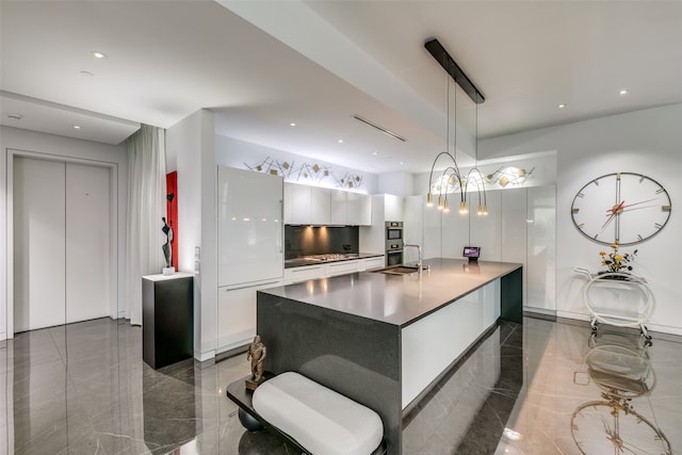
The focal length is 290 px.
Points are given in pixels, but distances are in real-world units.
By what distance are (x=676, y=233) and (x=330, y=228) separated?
16.2ft

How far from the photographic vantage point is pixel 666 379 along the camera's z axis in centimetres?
268

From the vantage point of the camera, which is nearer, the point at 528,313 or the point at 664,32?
the point at 664,32

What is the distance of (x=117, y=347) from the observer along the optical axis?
344 cm

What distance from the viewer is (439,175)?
6285mm

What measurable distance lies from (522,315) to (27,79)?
630cm

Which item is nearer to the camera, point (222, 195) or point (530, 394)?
point (530, 394)

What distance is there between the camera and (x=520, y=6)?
7.06 ft

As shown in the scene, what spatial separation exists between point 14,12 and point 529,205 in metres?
5.93

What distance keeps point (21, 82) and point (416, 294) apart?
12.5 feet

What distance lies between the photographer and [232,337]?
130 inches

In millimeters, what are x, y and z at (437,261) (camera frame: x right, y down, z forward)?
(1506, 532, 4496)

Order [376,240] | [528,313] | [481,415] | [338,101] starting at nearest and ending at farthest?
[481,415], [338,101], [528,313], [376,240]

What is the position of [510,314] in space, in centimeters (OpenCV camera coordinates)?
(255, 131, 432)

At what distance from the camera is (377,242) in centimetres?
582

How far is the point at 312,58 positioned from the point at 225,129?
6.52 ft

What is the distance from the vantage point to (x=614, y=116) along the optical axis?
13.6ft

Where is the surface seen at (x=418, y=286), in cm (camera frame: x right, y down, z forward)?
(69, 52, 256)

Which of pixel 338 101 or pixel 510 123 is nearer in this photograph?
pixel 338 101

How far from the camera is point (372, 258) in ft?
18.1

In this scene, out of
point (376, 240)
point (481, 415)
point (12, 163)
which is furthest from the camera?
point (376, 240)

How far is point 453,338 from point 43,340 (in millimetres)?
4988

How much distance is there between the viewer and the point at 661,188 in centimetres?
385
